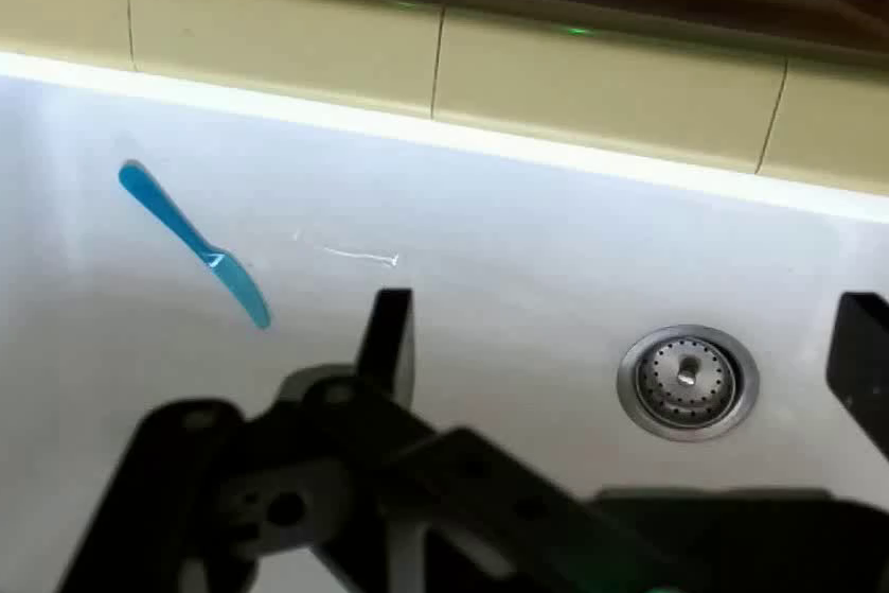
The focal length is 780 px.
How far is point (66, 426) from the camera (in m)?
0.721
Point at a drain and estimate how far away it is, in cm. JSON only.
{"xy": [685, 371], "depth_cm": 63.0}
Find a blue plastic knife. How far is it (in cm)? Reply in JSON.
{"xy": [134, 177], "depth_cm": 62.1}
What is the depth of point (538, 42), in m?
0.349
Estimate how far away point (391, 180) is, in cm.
59.2
